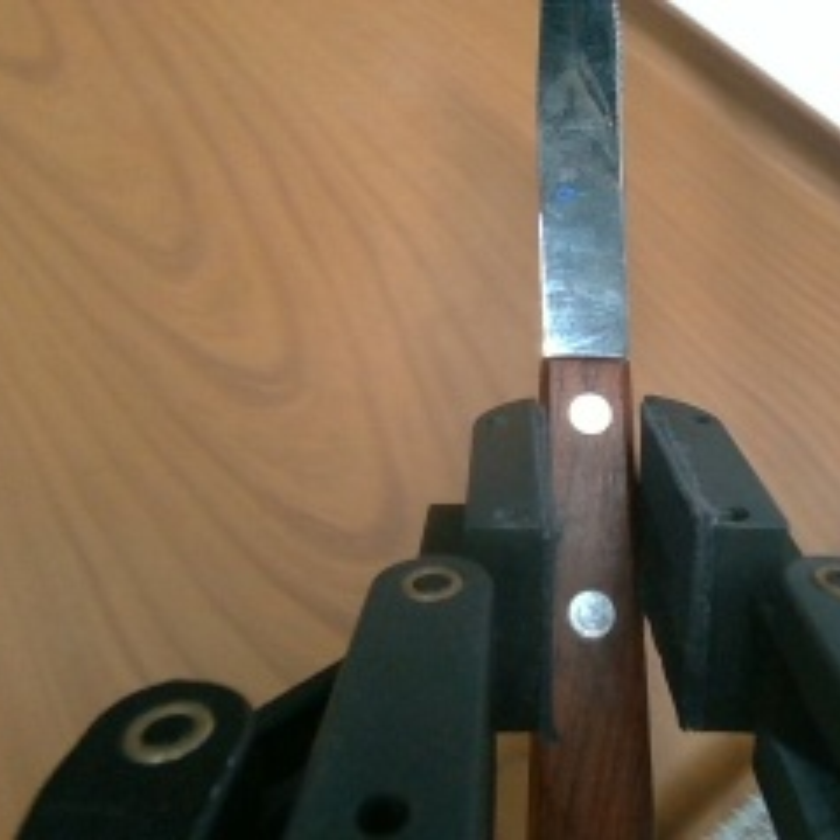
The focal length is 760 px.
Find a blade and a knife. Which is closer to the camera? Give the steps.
Blade: at (579, 166), depth: about 11.9 cm
Knife: at (589, 743), depth: about 8.0 cm
Comparison: 8.0 < 11.9
Closer: knife
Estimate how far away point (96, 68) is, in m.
0.23
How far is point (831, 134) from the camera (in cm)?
18.7
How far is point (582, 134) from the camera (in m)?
0.12
